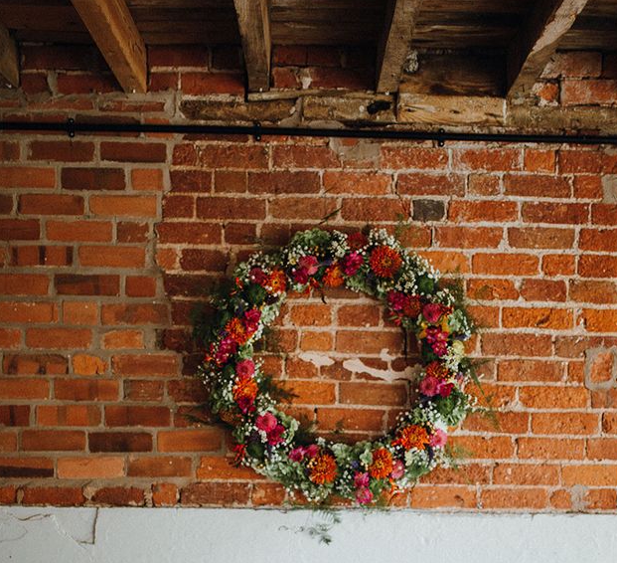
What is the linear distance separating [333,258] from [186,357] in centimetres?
61

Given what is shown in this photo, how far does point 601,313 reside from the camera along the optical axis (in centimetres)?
206

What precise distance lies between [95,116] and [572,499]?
6.87ft

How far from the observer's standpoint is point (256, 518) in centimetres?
208

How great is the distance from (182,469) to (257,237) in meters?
0.84

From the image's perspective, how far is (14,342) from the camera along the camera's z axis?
2106 millimetres

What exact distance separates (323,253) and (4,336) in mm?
1123

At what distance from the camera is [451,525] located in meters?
2.06

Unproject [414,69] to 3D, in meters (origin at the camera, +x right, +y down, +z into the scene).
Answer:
(0.36, -0.71, 2.05)

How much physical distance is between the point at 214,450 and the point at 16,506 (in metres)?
0.70

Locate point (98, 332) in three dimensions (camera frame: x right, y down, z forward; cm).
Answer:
(-71, 17, 210)

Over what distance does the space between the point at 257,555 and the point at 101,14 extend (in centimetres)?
174

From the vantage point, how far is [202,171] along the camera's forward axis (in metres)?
2.10

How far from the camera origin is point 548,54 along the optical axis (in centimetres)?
175

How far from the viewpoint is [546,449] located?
2.05m

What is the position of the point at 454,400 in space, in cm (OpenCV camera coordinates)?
(47, 38, 195)

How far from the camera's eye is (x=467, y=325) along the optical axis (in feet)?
6.58

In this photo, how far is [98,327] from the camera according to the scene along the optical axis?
6.90ft
